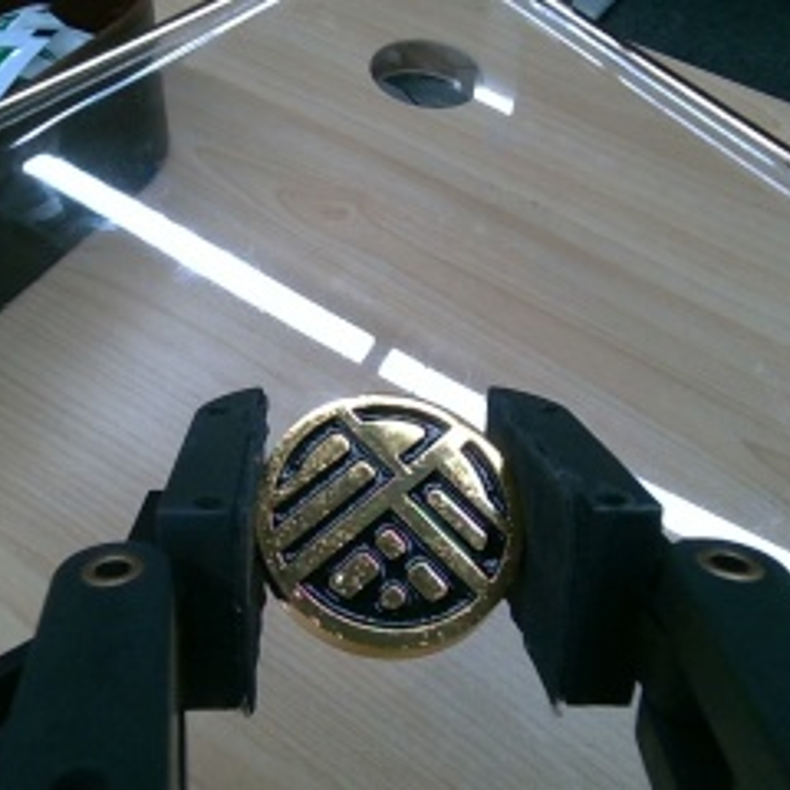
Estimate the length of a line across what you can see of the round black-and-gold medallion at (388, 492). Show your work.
Physical size ≈ 3.2 cm
Endpoints: (388, 396), (388, 656)
Size in the image = 656 - 396 = 260 px
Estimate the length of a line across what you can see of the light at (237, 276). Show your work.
Physical size ≈ 11.9 cm
Endpoints: (32, 159), (366, 350)
Size in the image = √((366 - 32)² + (350 - 159)²) = 385 px
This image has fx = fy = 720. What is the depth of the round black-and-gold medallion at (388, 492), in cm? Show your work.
Distance = focal length × physical size / size in the image = 720 × 3.2 / 260 = 8.9 cm
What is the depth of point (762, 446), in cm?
22.4
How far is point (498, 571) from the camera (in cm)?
8.5
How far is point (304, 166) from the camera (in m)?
0.28
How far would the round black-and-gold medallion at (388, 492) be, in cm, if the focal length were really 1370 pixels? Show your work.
Distance = focal length × physical size / size in the image = 1370 × 3.2 / 260 = 16.9 cm
